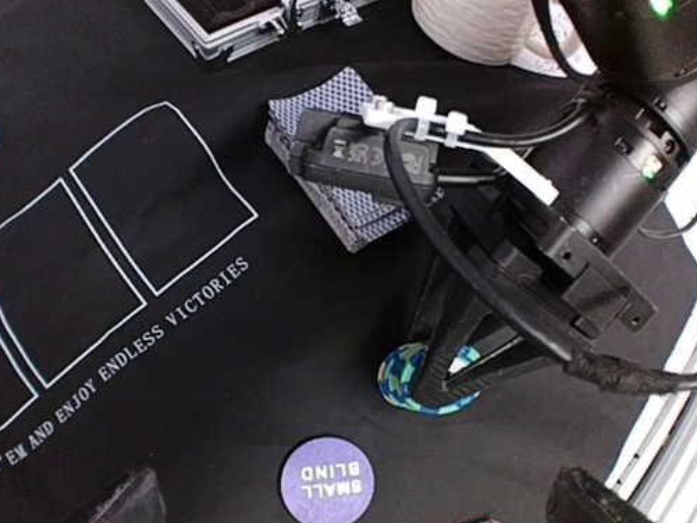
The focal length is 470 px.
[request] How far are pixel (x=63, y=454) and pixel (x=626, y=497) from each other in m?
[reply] ~0.333 metres
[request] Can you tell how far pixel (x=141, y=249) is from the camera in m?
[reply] ~0.235 metres
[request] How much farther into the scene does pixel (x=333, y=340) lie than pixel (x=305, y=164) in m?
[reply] ~0.084 metres
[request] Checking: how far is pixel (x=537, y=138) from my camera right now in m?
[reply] ~0.156 metres
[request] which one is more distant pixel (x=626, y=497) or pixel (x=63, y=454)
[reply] pixel (x=626, y=497)
